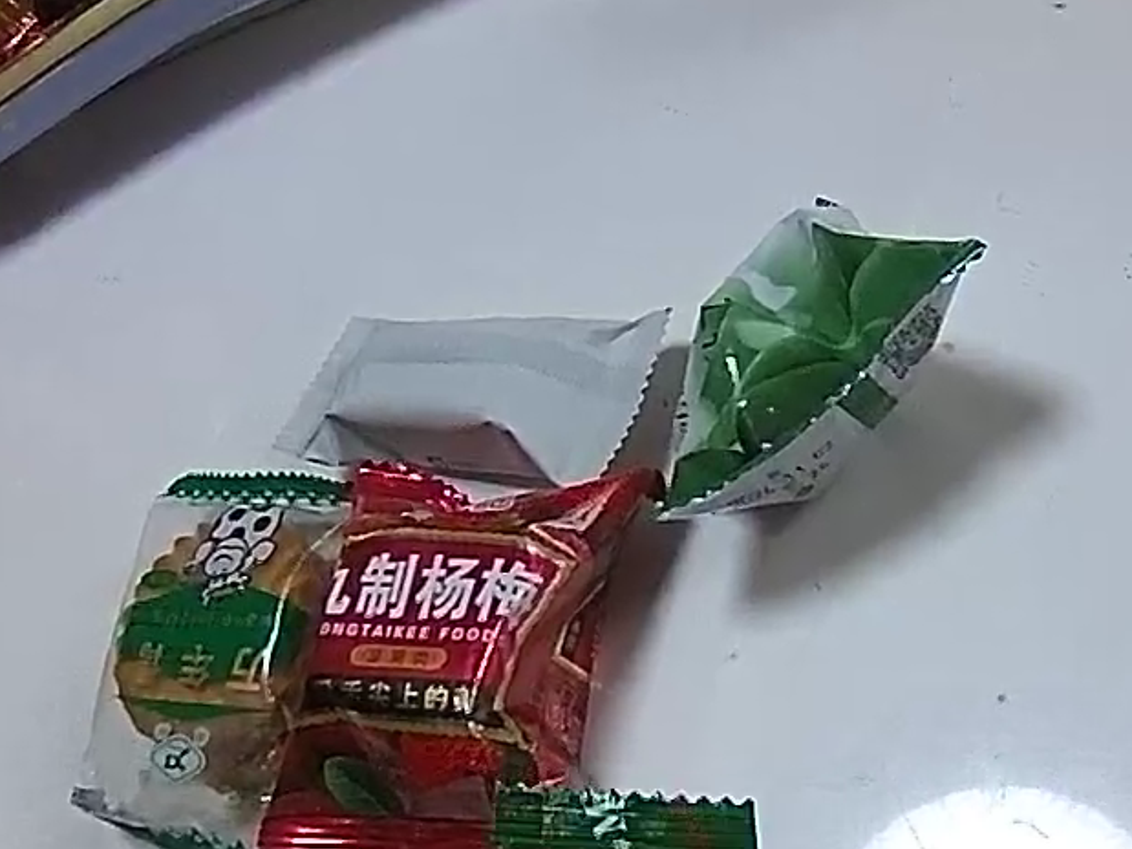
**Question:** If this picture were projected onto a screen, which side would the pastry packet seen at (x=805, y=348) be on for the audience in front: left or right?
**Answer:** Right.

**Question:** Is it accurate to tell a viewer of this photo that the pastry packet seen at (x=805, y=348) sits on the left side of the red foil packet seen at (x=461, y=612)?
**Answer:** No.

